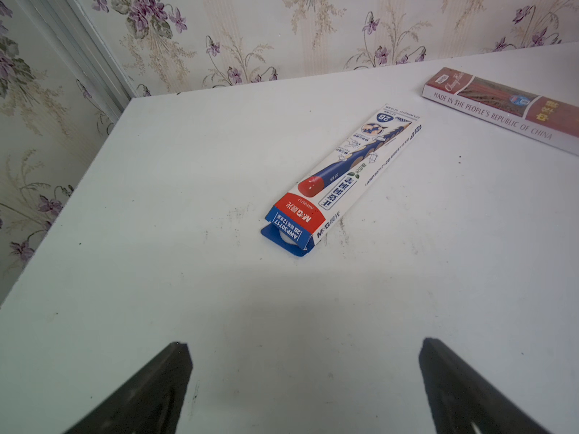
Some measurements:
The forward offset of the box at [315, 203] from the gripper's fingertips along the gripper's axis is 131 mm.
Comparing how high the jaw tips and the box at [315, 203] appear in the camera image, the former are lower.
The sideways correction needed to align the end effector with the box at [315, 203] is 8 mm right.
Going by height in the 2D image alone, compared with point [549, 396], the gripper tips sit higher.
